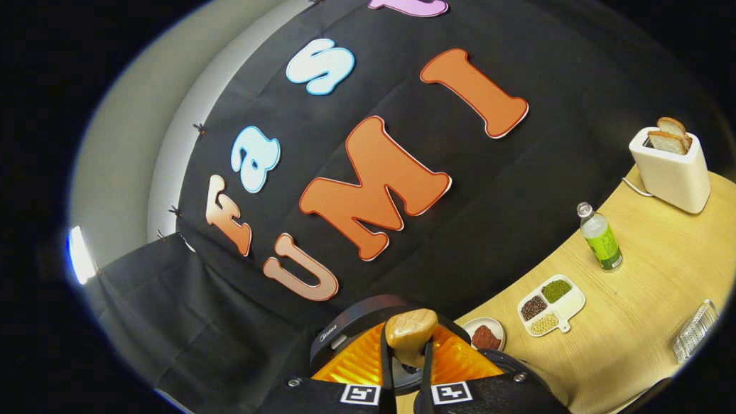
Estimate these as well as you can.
shallower of point x=437, y=86 and point x=422, y=334: point x=422, y=334
small round dish position in the image: x=486, y=334
point x=491, y=253 z distance from camera: 0.600 metres
